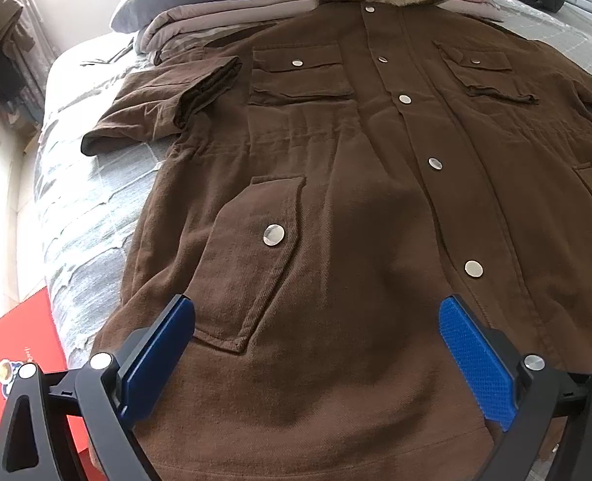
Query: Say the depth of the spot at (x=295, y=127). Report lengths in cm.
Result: 32.1 cm, roughly.
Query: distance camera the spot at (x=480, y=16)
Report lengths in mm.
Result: The camera is 500 mm from the spot at (x=480, y=16).
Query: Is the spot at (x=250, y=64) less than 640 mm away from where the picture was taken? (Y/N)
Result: Y
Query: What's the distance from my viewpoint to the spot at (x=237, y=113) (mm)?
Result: Depth: 345 mm.
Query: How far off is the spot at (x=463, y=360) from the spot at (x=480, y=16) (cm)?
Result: About 82.9 cm.
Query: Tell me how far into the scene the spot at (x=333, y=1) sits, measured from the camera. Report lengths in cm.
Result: Its depth is about 40.9 cm.
